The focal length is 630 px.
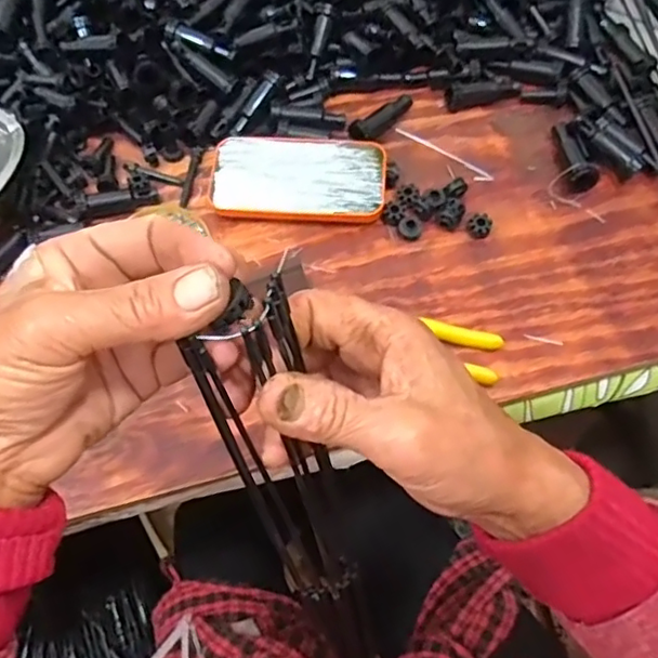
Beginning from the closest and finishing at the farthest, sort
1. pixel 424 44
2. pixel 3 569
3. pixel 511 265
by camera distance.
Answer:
pixel 3 569
pixel 511 265
pixel 424 44

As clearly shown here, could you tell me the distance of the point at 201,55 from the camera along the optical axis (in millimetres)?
564

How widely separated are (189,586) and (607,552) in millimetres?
465

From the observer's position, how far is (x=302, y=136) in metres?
0.547

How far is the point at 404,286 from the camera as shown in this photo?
0.506 m

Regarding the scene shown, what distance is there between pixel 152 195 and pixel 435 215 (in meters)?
0.241

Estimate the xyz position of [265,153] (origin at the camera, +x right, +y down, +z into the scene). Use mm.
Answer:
(-54, -150, 540)

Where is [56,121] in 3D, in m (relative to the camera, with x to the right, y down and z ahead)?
(-0.241, -0.184, 0.553)

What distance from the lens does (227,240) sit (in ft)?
1.704

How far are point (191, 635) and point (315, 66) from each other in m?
0.526

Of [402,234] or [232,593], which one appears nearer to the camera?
[402,234]

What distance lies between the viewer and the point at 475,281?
0.505 m

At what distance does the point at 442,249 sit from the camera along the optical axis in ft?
1.692

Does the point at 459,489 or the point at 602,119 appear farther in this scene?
the point at 602,119

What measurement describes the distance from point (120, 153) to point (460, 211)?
12.05 inches

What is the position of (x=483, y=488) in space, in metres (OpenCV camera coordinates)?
(0.060, 0.062, 0.248)

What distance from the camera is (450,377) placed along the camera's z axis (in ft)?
0.841

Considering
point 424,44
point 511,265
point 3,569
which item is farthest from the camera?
point 424,44

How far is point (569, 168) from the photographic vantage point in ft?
1.767

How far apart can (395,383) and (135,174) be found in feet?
1.260

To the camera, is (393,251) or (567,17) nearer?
(393,251)

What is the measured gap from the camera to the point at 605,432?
114.4cm

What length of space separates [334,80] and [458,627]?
49.3 cm
